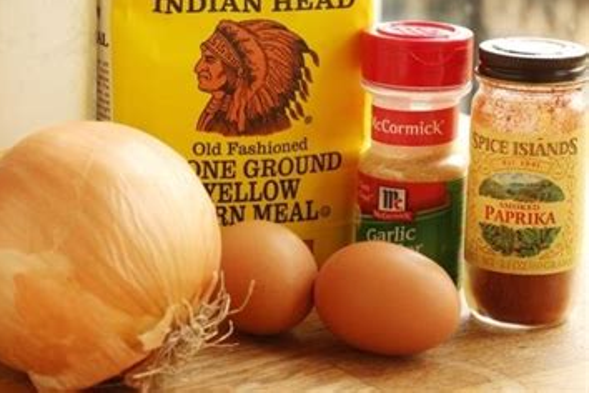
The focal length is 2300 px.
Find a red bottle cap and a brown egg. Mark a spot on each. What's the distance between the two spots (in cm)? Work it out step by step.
Red bottle cap: at (416, 55), depth ≈ 92.9 cm
Brown egg: at (386, 298), depth ≈ 87.3 cm
Offset across the image ≈ 9.6 cm
Depth offset = 92.9 - 87.3 = 5.6 cm
Straight-line distance = sqrt(offset across the image^2 + depth offset^2) = sqrt(9.6^2 + 5.6^2) = 11.1 cm
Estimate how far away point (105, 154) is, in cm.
84.3
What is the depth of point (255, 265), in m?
0.896
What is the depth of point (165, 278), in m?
0.826
